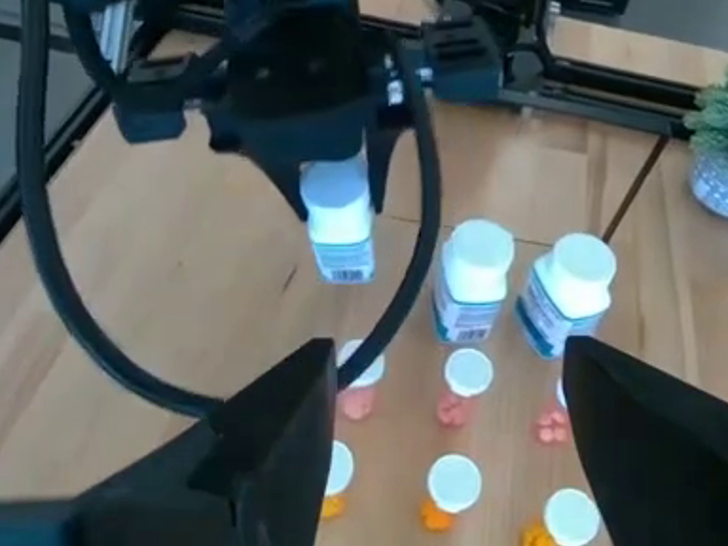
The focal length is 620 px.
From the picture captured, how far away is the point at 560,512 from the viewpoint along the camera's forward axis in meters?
0.299

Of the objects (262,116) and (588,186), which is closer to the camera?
(262,116)

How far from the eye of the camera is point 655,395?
3.10 inches

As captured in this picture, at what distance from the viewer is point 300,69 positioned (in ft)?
0.782

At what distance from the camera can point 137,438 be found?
42.1cm

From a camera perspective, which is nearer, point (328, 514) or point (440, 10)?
point (328, 514)

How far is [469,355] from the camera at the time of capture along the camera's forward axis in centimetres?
34.5

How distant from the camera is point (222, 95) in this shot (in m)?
0.293

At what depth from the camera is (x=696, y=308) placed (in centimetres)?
50.4

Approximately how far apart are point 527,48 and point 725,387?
38.9 cm

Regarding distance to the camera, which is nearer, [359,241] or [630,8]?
[359,241]

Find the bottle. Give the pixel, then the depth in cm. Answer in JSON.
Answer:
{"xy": [340, 237], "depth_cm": 35.4}

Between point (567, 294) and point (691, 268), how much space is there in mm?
237

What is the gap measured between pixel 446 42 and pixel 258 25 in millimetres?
87

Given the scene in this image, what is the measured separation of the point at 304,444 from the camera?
80mm

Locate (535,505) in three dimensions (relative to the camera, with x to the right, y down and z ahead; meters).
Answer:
(0.104, 0.139, 0.361)

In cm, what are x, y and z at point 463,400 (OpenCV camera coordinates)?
(6.6, 8.3, 39.4)

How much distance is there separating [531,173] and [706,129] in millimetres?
161
